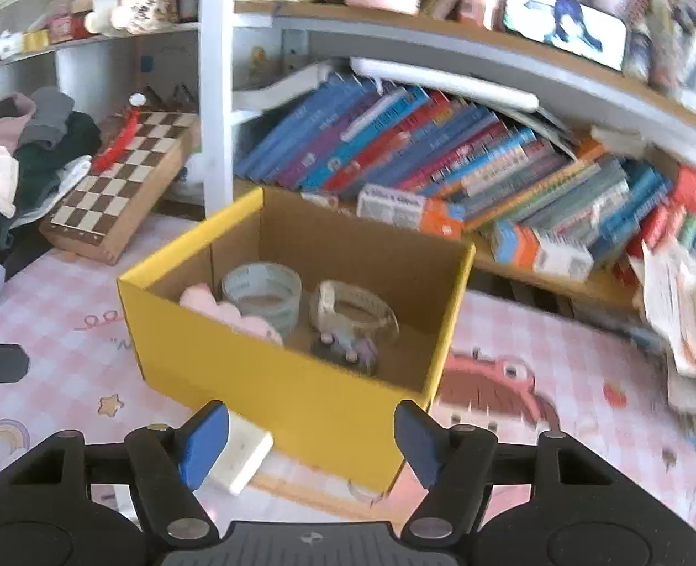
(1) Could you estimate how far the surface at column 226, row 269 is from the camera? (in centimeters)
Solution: About 41.9cm.
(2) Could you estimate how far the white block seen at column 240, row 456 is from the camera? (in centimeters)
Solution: About 26.3cm.
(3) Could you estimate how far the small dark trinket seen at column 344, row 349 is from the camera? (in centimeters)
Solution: About 35.6cm.
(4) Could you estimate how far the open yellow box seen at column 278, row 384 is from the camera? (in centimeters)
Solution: About 25.7cm.
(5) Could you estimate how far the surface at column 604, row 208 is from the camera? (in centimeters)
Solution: About 51.0cm.
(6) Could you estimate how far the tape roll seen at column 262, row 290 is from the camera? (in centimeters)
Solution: About 45.8cm.
